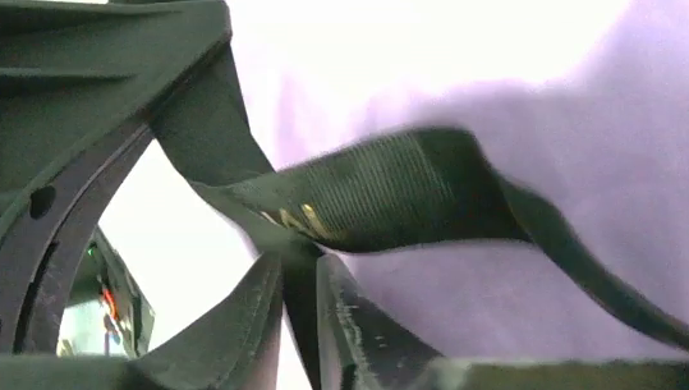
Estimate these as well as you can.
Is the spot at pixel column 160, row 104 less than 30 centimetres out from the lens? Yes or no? yes
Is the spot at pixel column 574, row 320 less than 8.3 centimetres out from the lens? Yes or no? no
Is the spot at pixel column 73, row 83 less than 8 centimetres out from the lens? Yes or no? no
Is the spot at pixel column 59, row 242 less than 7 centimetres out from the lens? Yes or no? no
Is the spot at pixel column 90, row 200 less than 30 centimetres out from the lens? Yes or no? yes
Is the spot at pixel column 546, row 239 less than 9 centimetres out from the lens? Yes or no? no
